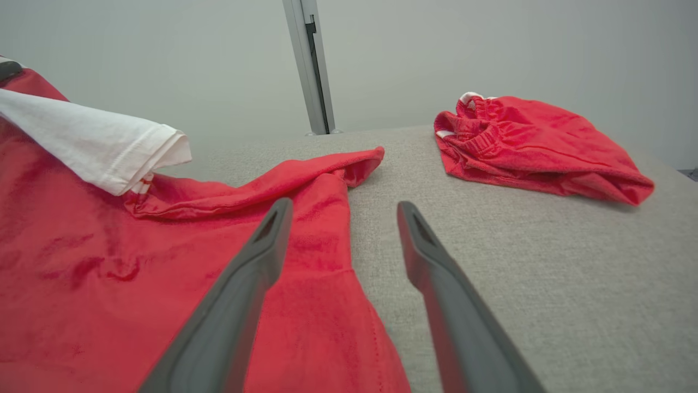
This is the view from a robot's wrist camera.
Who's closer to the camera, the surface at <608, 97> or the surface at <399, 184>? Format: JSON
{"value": "surface at <399, 184>"}

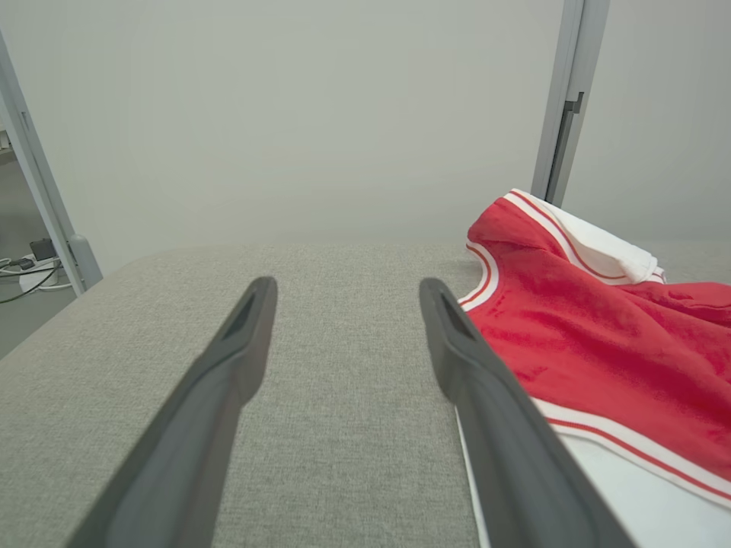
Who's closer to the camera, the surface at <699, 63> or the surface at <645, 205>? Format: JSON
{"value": "surface at <699, 63>"}

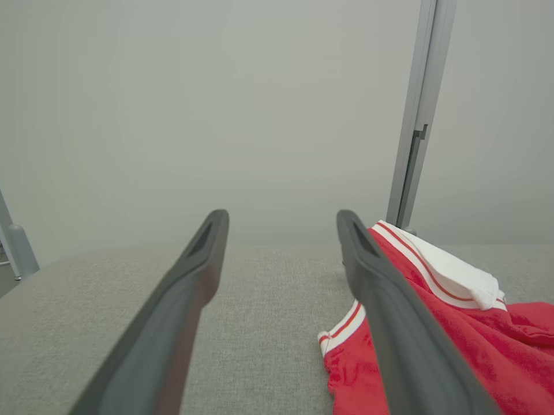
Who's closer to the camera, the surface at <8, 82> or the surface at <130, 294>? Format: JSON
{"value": "surface at <130, 294>"}

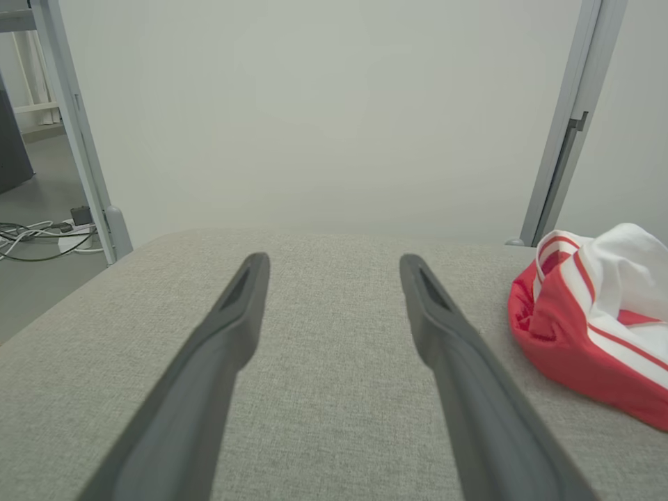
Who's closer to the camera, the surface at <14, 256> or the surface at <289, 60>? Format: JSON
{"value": "surface at <289, 60>"}

